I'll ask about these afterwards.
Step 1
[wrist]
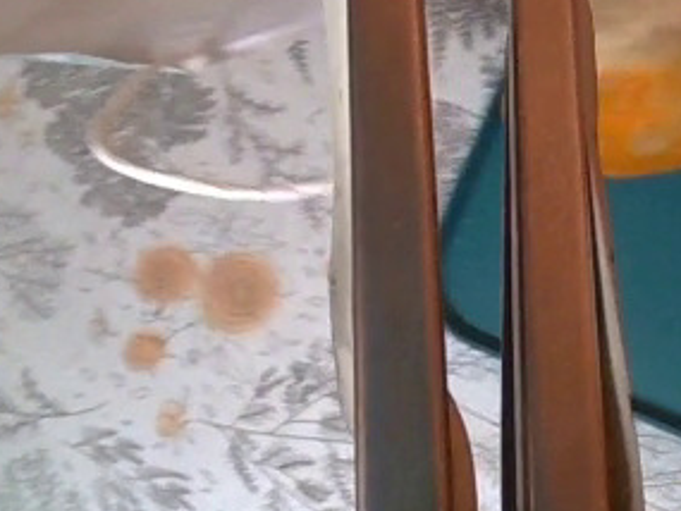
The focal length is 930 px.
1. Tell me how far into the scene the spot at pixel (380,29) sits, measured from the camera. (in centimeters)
Roughly 9.2 cm.
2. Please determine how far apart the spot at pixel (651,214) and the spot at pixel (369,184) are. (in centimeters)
Roughly 33.3 cm.
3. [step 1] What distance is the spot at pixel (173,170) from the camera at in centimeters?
48.2 cm from the camera.
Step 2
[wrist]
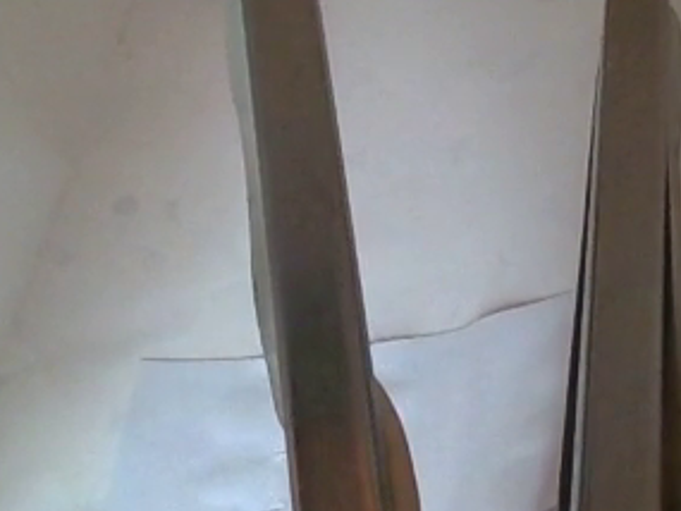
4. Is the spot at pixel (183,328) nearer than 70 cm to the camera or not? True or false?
true
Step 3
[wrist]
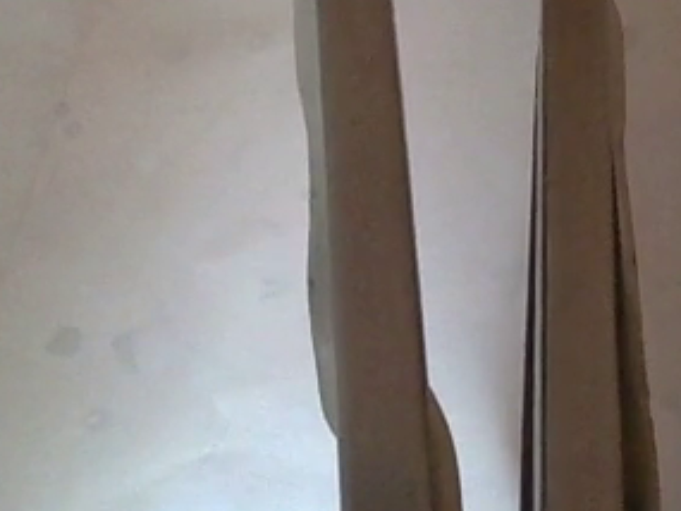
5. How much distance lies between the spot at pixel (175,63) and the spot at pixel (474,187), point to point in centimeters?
Roughly 9.0 cm.
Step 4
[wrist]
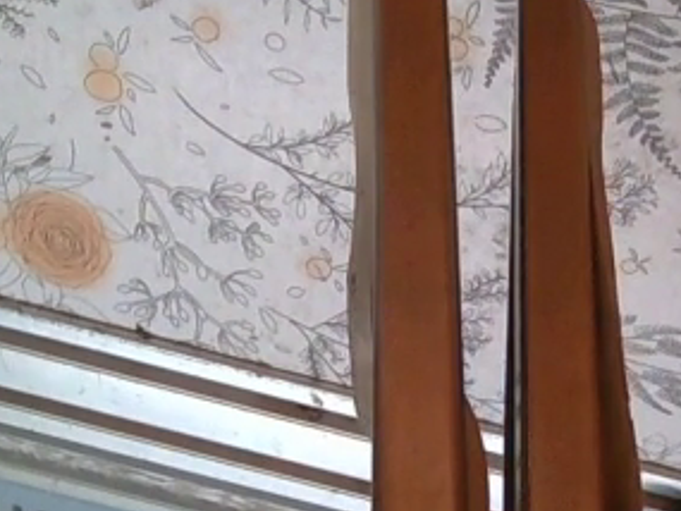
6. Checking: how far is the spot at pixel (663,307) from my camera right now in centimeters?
30.9 cm from the camera.
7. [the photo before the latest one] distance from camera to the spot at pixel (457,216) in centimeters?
I'd say 23.1 cm.
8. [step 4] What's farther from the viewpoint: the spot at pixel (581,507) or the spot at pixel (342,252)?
The more distant is the spot at pixel (342,252).
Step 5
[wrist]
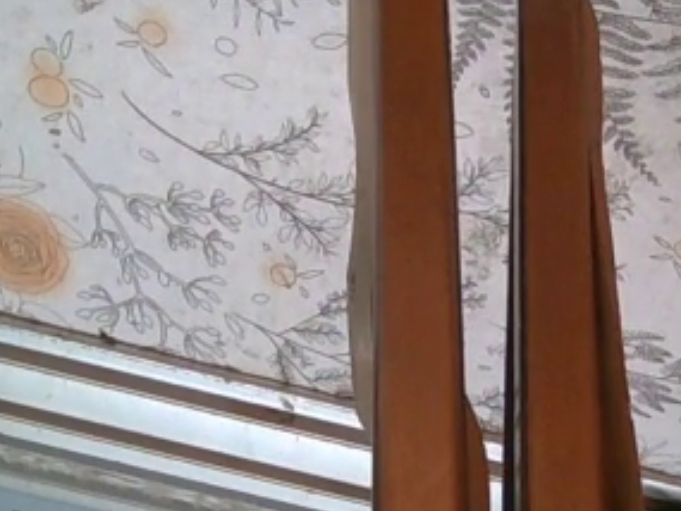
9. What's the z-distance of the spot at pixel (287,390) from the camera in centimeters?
34.9 cm.
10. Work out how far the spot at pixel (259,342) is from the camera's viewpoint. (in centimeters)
Close to 34.1 cm.
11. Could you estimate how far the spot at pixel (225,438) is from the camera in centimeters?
It's roughly 36.6 cm from the lens.
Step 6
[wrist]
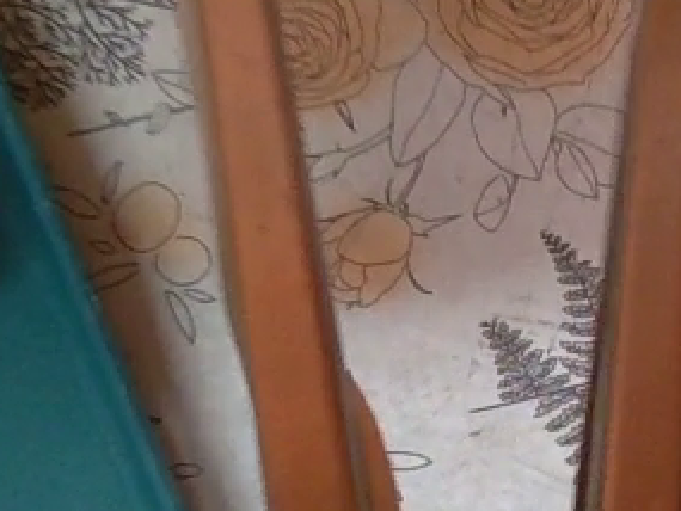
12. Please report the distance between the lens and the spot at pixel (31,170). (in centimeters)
It's 15.7 cm away.
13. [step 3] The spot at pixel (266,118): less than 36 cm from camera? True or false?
true
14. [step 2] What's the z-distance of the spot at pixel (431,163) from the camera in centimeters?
Looks like 25.8 cm.
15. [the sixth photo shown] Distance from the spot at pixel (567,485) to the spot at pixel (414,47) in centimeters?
I'd say 8.3 cm.
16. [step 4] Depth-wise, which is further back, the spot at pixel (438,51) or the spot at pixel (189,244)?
Farther: the spot at pixel (189,244)
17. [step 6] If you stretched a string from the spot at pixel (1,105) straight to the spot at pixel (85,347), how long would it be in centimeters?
I'd say 4.2 cm.
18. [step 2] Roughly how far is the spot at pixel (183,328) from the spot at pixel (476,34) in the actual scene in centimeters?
It's about 12.7 cm.
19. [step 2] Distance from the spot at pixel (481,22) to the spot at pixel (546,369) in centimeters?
I'd say 9.6 cm.
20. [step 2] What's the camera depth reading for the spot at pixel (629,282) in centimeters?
It's about 8.9 cm away.
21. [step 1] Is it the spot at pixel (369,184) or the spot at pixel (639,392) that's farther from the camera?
It would be the spot at pixel (639,392).
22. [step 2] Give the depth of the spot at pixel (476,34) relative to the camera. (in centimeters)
Roughly 25.1 cm.
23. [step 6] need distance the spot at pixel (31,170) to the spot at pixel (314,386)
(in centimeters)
Approximately 8.8 cm.
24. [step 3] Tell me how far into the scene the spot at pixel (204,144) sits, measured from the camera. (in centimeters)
It's about 25.7 cm away.
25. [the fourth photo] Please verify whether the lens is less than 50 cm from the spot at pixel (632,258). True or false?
true
